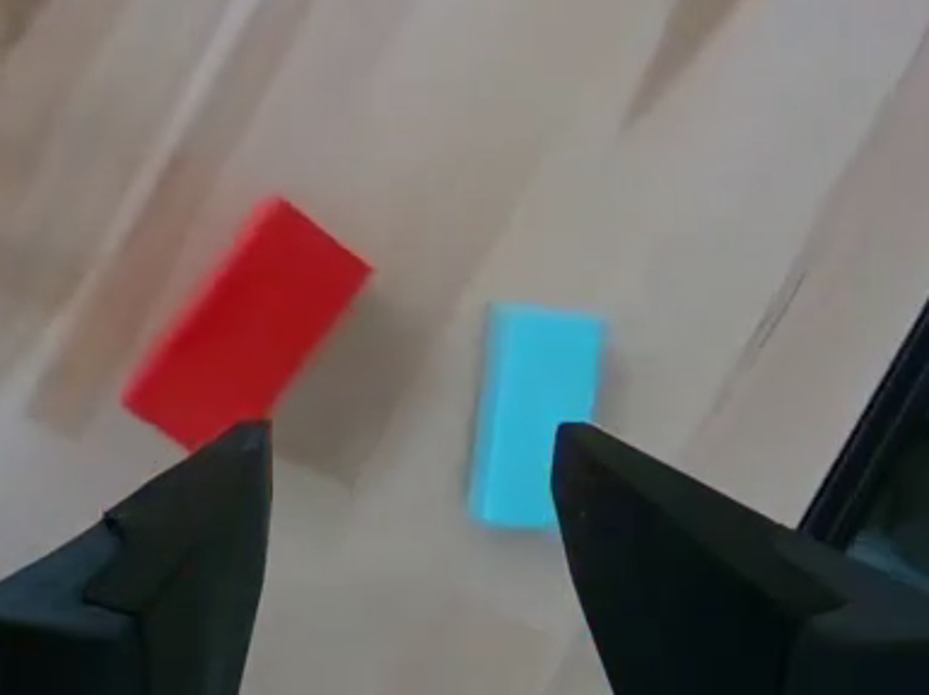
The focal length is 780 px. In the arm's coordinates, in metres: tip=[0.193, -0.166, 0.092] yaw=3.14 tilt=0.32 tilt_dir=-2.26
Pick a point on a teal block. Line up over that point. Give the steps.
Teal block: at (536, 409)
Going straight down, the gripper lands at: (311, 355)
Offset right in the picture ~ 0.063 m
Offset up in the picture ~ -0.016 m
Picture right, in the arm's axes = (cos(yaw), sin(yaw)) = (cos(3.14), sin(3.14)) = (-1.000, 0.002)
Picture up, in the arm's axes = (-sin(yaw), cos(yaw)) = (-0.002, -1.000)
Move = offset right * picture right + offset up * picture up = 0.063 * (-1.000, 0.002) + (-0.016) * (-0.002, -1.000) = (-0.063, 0.016) m
Goal = tip + move = (0.193, -0.166) + (-0.063, 0.016) = (0.130, -0.150) m
Distance to move = sqrt((-0.063)**2 + 0.016**2) = 0.065 m
Already lined up (within 0.02 m)? 0.065 >= 0.02, so no
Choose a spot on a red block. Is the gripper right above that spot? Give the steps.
Red block: at (247, 319)
Going straight down, the gripper lands at: (311, 355)
Offset right in the picture ~ -0.020 m
Offset up in the picture ~ 0.013 m
Picture right, in the arm's axes = (cos(yaw), sin(yaw)) = (cos(3.14), sin(3.14)) = (-1.000, 0.002)
Picture up, in the arm's axes = (-sin(yaw), cos(yaw)) = (-0.002, -1.000)
Move = offset right * picture right + offset up * picture up = -0.020 * (-1.000, 0.002) + 0.013 * (-0.002, -1.000) = (0.020, -0.013) m
Goal = tip + move = (0.193, -0.166) + (0.020, -0.013) = (0.213, -0.179) m
Distance to move = sqrt(0.020**2 + (-0.013)**2) = 0.024 m
Lined up (within 0.02 m)? 0.024 >= 0.02, so no
